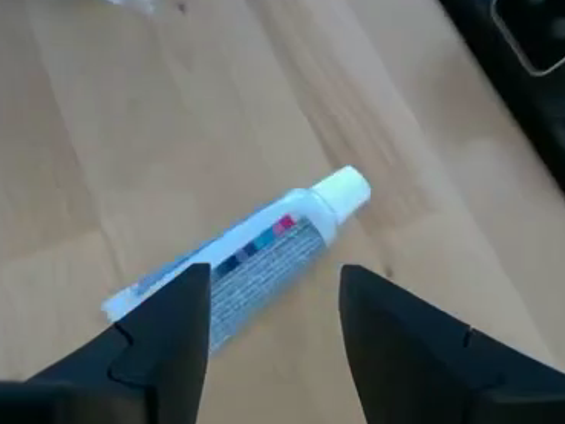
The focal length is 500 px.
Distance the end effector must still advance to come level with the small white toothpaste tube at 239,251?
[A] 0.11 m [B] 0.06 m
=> B
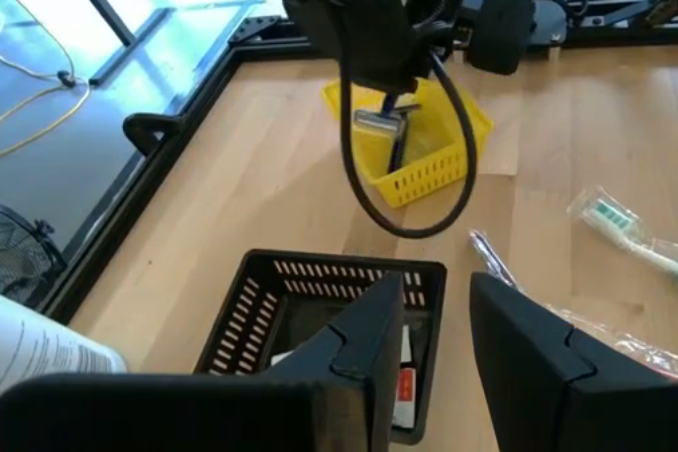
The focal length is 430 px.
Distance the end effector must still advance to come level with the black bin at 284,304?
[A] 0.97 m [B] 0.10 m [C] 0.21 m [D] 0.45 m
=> C
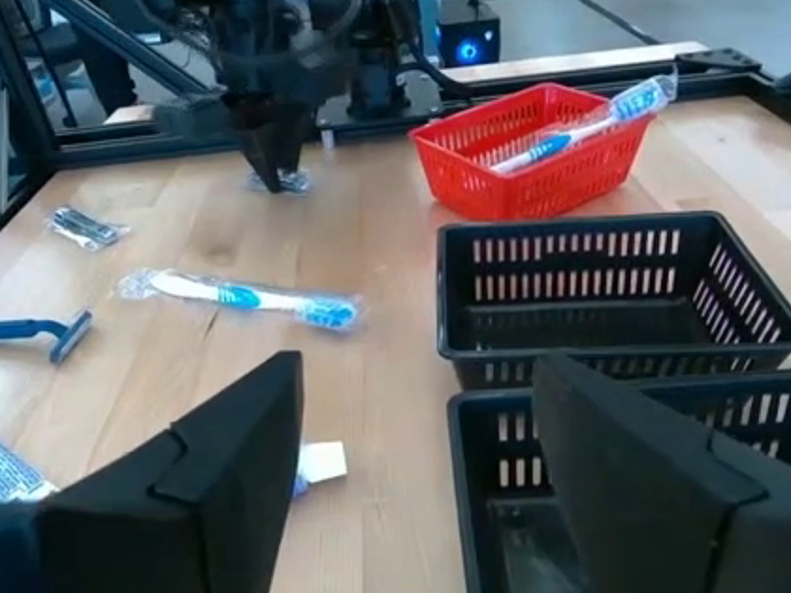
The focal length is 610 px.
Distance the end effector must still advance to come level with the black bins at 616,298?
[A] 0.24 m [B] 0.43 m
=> A
